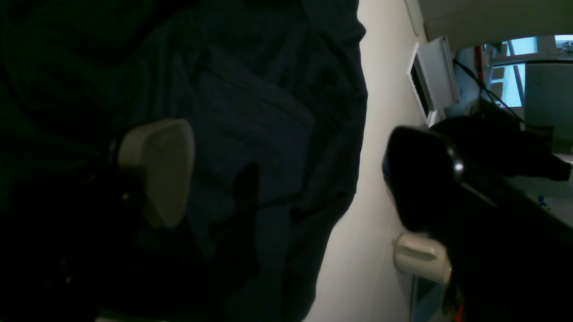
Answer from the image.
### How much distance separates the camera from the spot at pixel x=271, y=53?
9 inches

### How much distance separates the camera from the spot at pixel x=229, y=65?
8 inches

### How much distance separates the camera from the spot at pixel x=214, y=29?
7 inches

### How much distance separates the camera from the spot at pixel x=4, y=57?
4 inches

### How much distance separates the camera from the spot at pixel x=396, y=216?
19 inches

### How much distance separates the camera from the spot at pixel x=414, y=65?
20 inches

